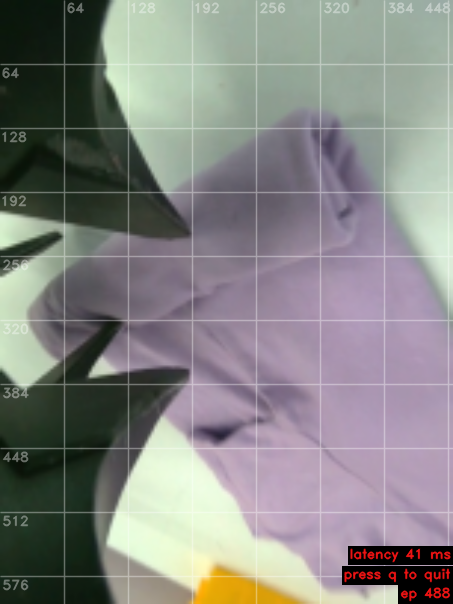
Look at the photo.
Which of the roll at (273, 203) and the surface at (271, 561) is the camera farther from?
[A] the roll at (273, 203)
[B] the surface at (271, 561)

[B] the surface at (271, 561)

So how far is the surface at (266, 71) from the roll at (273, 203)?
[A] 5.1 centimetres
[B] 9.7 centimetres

[A] 5.1 centimetres

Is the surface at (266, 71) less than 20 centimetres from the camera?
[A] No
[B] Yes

[B] Yes

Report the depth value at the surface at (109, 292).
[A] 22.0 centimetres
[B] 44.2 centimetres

[A] 22.0 centimetres

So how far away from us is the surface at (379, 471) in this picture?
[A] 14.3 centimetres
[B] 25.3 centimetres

[B] 25.3 centimetres

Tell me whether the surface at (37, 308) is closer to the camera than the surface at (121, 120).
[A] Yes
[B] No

[B] No

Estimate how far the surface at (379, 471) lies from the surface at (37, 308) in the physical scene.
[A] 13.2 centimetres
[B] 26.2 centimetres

[B] 26.2 centimetres

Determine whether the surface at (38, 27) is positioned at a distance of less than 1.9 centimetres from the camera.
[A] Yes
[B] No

[B] No

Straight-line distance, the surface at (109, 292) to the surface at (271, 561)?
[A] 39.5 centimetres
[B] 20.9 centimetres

[A] 39.5 centimetres

